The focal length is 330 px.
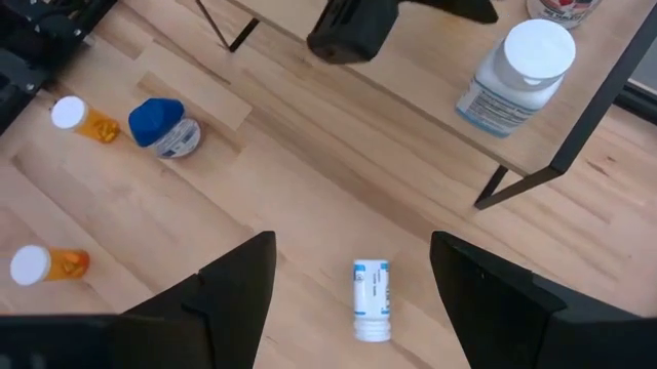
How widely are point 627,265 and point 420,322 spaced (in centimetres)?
23.7

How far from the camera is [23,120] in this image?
19.81 inches

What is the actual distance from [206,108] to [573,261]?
1.634 feet

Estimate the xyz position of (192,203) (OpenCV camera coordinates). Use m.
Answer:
(-0.176, 0.021, 0.443)

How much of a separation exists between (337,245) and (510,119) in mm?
241

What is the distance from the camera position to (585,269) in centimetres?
37.2

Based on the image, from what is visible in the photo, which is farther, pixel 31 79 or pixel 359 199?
pixel 31 79

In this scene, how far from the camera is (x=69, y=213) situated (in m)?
0.462

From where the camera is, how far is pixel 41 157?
48.6 cm

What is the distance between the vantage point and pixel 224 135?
1.504ft

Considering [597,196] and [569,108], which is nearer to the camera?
[569,108]

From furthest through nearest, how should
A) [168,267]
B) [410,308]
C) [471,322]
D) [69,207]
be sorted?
1. [69,207]
2. [168,267]
3. [410,308]
4. [471,322]

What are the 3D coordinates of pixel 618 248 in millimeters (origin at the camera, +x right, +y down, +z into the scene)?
(330, 69, 372)

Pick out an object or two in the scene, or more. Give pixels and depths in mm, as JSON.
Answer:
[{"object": "white bottle", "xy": [372, 299], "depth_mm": 344}]

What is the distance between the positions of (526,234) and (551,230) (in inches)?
1.15

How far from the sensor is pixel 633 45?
0.239 m

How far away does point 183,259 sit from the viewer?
1.407ft

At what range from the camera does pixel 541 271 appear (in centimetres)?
37.7
